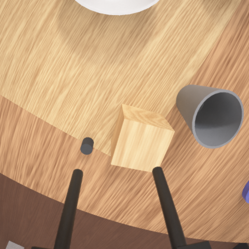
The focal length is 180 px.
1. How far back from the lens is the cup @ x=211, y=114?
(A) 5.5 centimeters (B) 14.7 centimeters (C) 9.0 centimeters (D) 24.0 centimeters
D
2. Judge whether the block @ x=140, y=139 lies more than 9 centimeters away from the camera.
(A) Yes (B) No
A
3. Based on this photo, what's the distance between the block @ x=140, y=139 and the cup @ x=211, y=114?
(A) 17.9 centimeters (B) 11.4 centimeters
B
4. Estimate the distance that separates the cap @ x=87, y=146 and the spot at pixel x=181, y=34.
(A) 43.9 centimeters (B) 92.9 centimeters (C) 20.8 centimeters (D) 196.6 centimeters
C
5. Please compute the straight-line distance between the spot at pixel x=205, y=221 and the spot at pixel x=70, y=127.
(A) 61.8 centimeters (B) 25.0 centimeters (C) 97.2 centimeters (D) 39.3 centimeters
D
